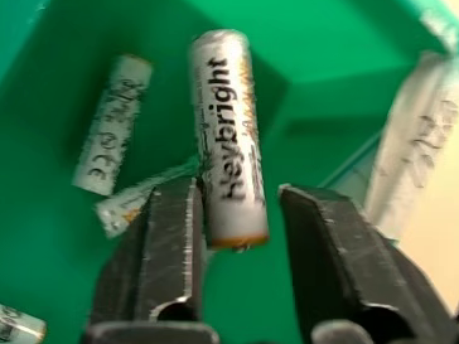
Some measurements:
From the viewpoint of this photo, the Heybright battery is 0.11 m away.
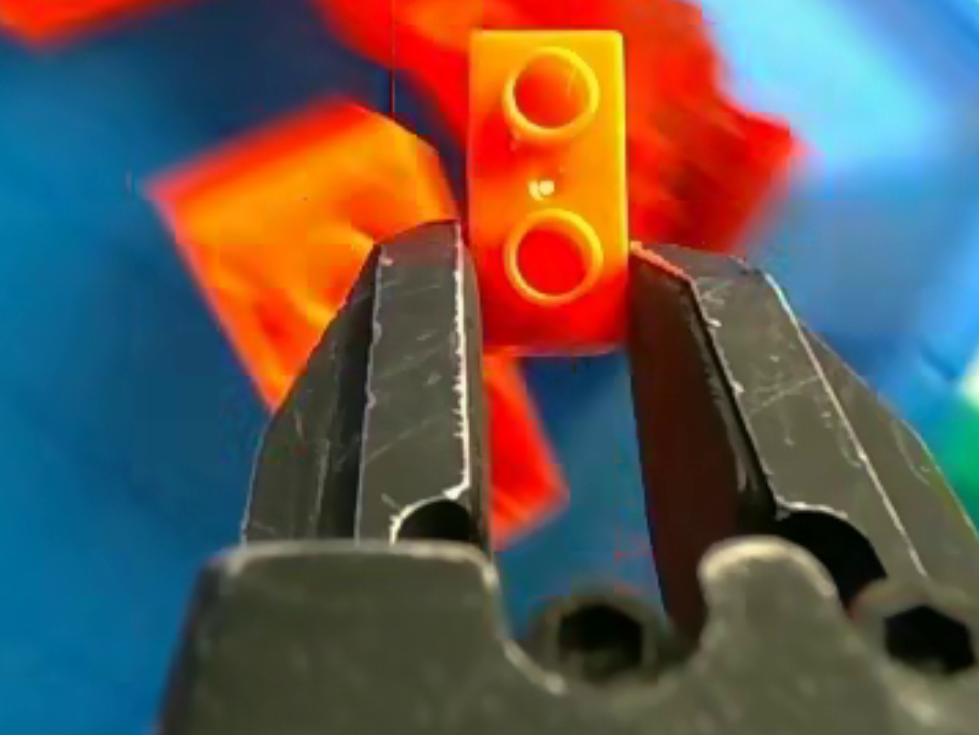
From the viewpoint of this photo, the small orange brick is 0.11 m away.
